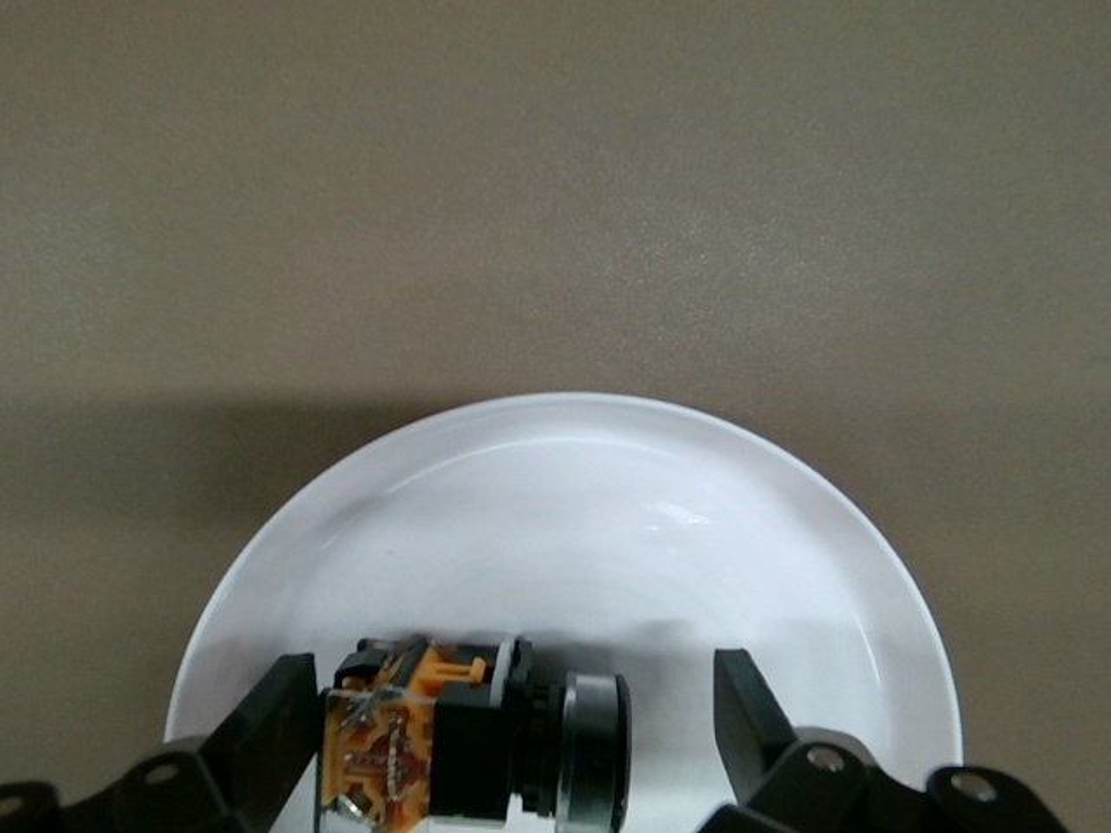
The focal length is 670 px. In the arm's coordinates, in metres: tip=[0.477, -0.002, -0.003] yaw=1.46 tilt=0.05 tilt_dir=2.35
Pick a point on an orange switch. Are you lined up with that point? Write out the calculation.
Orange switch: at (459, 672)
Spot straight below the gripper: (515, 663)
Gap right in the picture ≈ -0.013 m
Gap up in the picture ≈ 0.005 m
Picture right, in the arm's axes = (cos(yaw), sin(yaw)) = (cos(1.46), sin(1.46)) = (0.111, 0.994)
Picture up, in the arm's axes = (-sin(yaw), cos(yaw)) = (-0.994, 0.111)
Move = gap right × picture right + gap up × picture up = -0.013 × (0.111, 0.994) + 0.005 × (-0.994, 0.111) = (-0.006, -0.012) m
Goal = tip + move = (0.477, -0.002) + (-0.006, -0.012) = (0.471, -0.014) m
Distance to move = √((-0.006)² + (-0.012)²) = 0.013 m
Lined up (within 0.02 m)? 0.013 < 0.02, so yes
